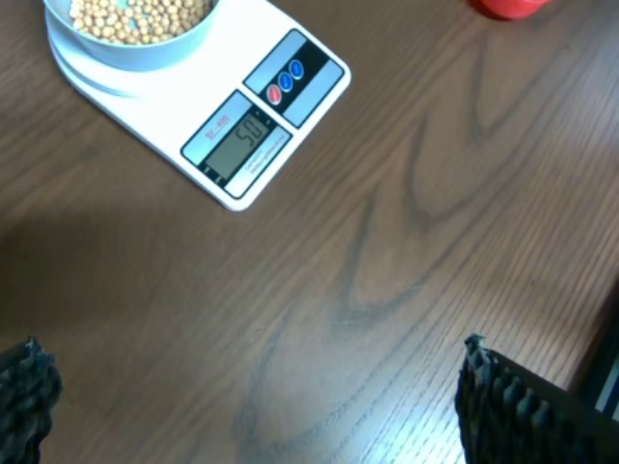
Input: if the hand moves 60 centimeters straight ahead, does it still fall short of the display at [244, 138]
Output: No
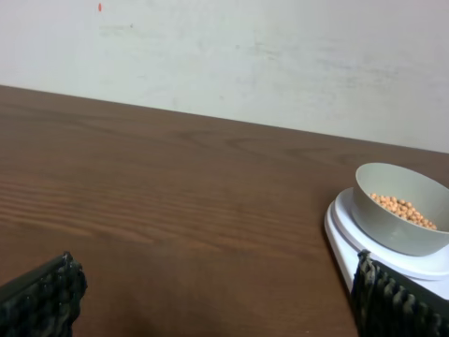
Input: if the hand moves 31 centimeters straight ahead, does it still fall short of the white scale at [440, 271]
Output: No
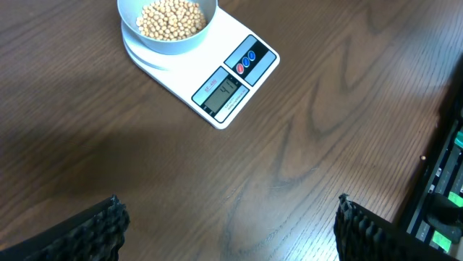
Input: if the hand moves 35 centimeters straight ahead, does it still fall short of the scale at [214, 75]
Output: No
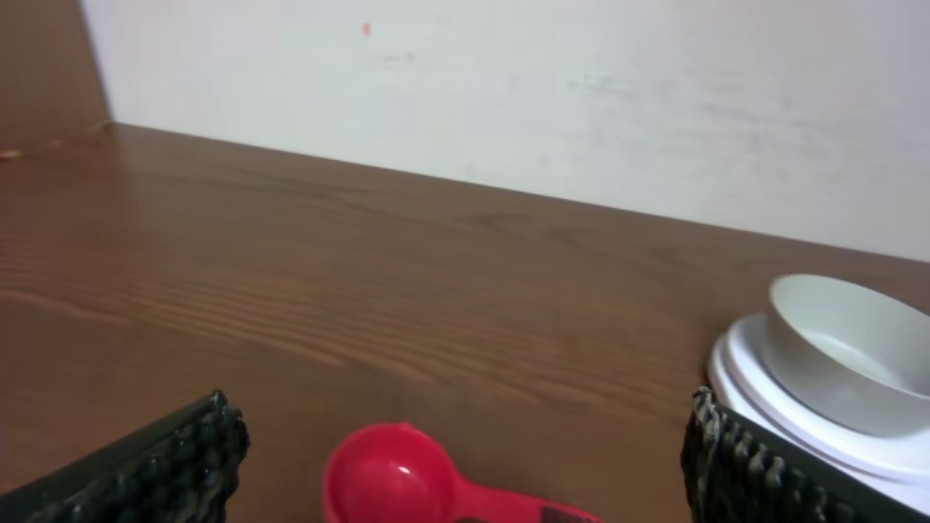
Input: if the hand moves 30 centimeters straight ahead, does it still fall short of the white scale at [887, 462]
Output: No
